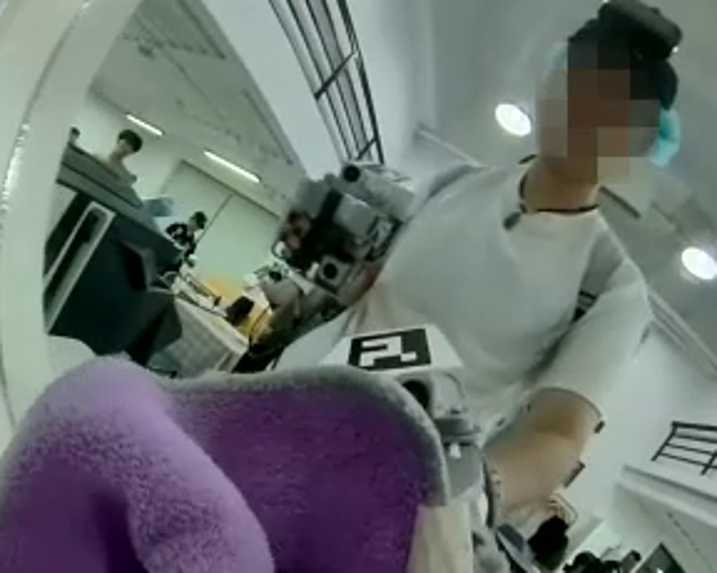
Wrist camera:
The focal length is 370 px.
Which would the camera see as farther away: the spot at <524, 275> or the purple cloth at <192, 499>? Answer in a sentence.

The spot at <524, 275> is the more distant one.

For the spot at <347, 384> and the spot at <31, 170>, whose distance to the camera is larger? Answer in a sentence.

The spot at <31, 170> is deeper.

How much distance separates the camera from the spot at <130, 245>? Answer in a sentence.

The spot at <130, 245> sits about 81.4 centimetres away.

